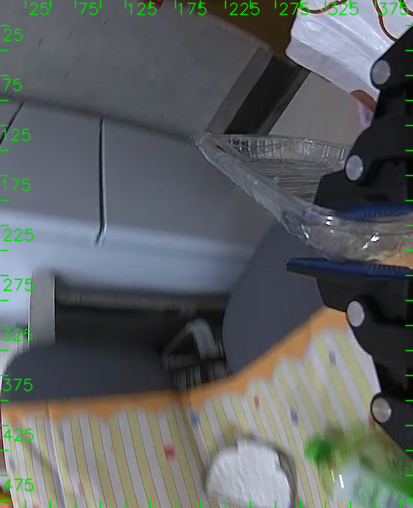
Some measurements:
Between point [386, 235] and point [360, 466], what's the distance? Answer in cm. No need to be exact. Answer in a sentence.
The Euclidean distance from point [386, 235] to point [360, 466] measures 21 cm.
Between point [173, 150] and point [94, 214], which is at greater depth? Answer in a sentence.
Of the pair point [173, 150] and point [94, 214], the one farther out is point [173, 150].
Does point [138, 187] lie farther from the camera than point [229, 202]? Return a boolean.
false
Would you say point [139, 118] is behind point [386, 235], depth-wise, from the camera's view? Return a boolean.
true
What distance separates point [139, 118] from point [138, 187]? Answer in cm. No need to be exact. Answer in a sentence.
Measured in 3D, the distance from point [139, 118] to point [138, 187] is 44 cm.
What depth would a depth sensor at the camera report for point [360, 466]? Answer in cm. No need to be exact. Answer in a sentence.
Measured from the camera, point [360, 466] is 18 cm away.
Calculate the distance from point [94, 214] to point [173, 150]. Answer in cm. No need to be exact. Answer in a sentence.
Measured point to point, point [94, 214] and point [173, 150] are 45 cm apart.
